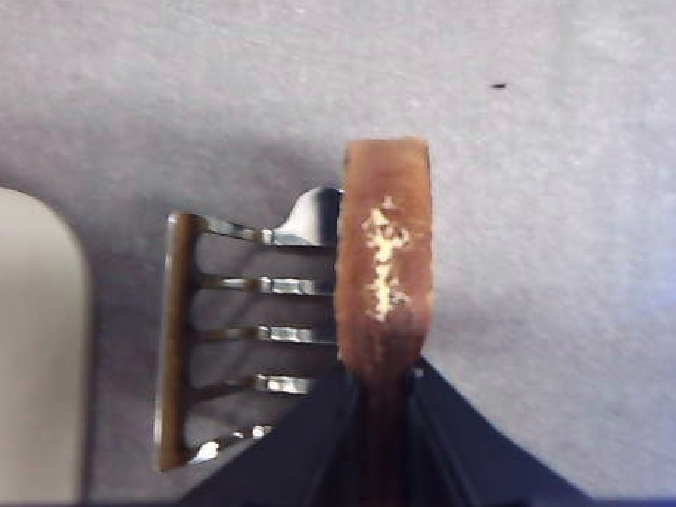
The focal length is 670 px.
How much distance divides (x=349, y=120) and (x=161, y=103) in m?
0.083

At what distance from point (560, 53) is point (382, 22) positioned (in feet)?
0.237

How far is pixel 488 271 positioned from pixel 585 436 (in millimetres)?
70

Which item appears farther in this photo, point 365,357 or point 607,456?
point 607,456

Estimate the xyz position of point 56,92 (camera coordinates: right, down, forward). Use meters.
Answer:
(-0.123, -0.071, 0.302)

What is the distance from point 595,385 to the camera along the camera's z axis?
0.242 metres

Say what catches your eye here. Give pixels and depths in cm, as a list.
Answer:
- brown crust (382, 254): 11.4 cm
- rack (175, 326): 27.9 cm

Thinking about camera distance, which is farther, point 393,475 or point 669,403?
point 669,403

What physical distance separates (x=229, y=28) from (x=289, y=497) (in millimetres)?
240

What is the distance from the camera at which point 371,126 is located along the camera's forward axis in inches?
10.56

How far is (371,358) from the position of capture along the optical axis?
11.5cm

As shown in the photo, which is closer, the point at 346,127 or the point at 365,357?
the point at 365,357

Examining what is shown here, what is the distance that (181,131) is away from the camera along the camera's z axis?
0.287 m

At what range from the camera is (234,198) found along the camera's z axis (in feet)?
0.918

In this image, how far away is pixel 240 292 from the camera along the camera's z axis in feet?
0.905

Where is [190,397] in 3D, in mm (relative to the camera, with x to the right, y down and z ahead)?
(-59, 58, 278)

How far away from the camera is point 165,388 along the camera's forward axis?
0.277 metres

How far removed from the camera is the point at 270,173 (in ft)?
0.909
